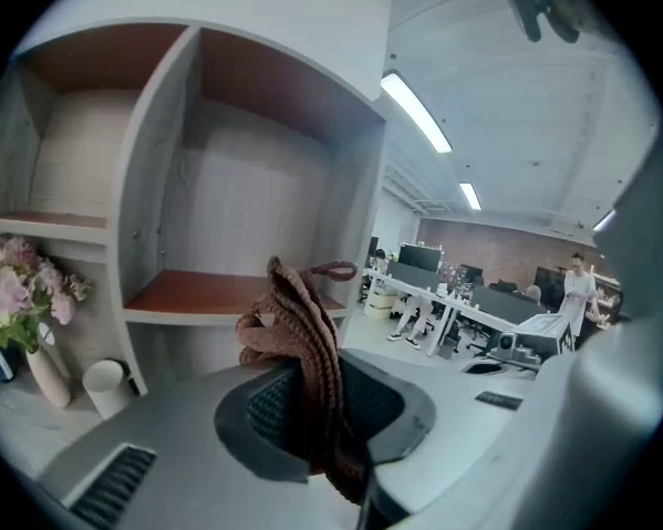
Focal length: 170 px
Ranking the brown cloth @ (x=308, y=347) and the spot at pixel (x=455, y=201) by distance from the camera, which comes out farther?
The spot at pixel (x=455, y=201).
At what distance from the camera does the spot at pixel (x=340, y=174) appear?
25.5 cm.
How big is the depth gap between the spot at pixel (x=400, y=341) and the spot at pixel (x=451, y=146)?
70.6 cm.
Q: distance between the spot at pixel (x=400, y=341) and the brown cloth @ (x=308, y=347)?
254.9 cm.
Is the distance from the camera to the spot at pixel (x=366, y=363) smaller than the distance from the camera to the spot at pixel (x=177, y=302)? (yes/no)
Yes.
